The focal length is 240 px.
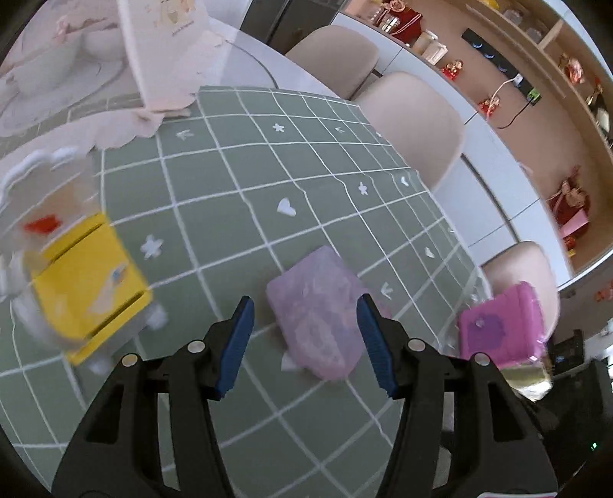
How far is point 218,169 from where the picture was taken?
0.167 meters

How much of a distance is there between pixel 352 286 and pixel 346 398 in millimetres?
81

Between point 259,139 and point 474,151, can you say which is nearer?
point 259,139

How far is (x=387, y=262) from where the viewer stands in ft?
0.660

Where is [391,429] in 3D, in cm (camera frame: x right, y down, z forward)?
(6.4, 13.6, 12.4)

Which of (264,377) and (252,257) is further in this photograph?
(252,257)

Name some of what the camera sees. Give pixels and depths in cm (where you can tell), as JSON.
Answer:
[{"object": "mesh food cover", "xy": [161, 56]}, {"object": "green checked tablecloth", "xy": [268, 161], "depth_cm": 19.4}, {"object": "yellow tissue box", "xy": [83, 284]}, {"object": "flat pale purple wrapper", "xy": [318, 310], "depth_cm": 14.9}]

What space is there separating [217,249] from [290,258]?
0.160 feet

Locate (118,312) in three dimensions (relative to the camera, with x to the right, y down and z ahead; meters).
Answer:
(-0.079, 0.029, 0.073)

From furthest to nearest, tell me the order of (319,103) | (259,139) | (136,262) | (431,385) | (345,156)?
(319,103), (345,156), (259,139), (136,262), (431,385)

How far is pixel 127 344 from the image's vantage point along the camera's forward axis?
8.8 cm

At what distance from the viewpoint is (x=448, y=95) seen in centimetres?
66.4

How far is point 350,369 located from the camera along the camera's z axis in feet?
0.451

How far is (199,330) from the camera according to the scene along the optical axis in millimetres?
111

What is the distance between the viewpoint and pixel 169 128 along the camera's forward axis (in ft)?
0.532

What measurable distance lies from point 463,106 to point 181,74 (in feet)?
3.125

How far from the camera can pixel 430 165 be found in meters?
0.714

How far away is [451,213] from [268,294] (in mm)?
1005
